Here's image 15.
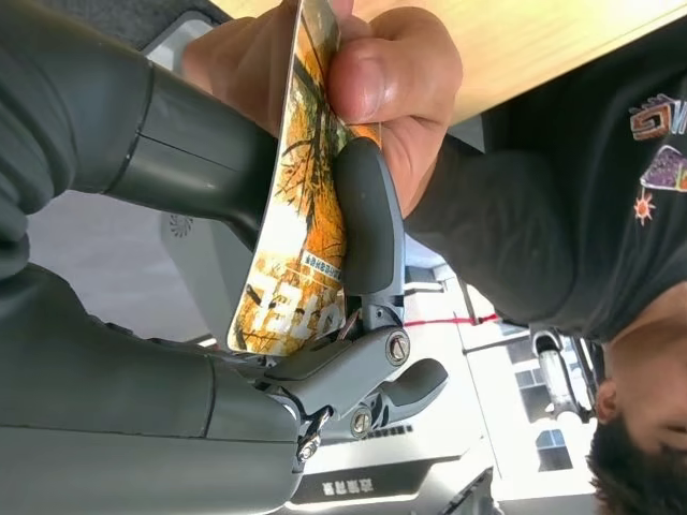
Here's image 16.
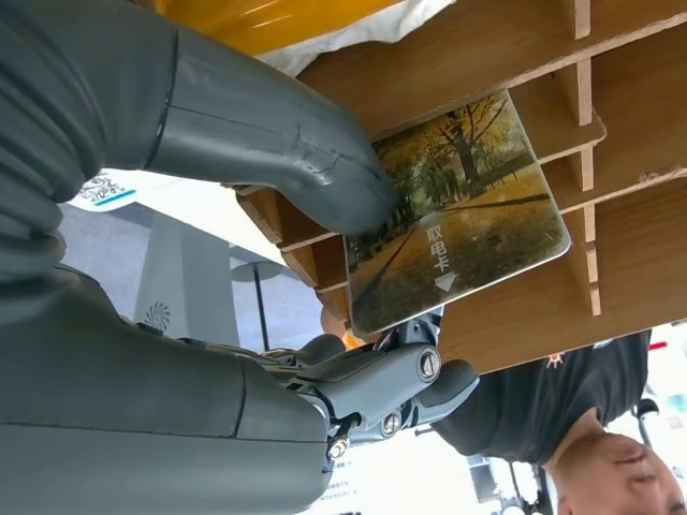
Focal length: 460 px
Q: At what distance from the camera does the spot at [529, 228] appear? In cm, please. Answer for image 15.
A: 51.3
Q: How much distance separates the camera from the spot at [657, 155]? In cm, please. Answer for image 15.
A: 51.6
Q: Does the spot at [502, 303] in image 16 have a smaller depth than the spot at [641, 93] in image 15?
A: Yes.
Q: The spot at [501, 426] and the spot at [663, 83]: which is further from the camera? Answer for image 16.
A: spot at [501, 426]
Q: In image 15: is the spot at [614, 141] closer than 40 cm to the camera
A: No.
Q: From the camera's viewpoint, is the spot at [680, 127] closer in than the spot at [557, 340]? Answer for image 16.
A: Yes.
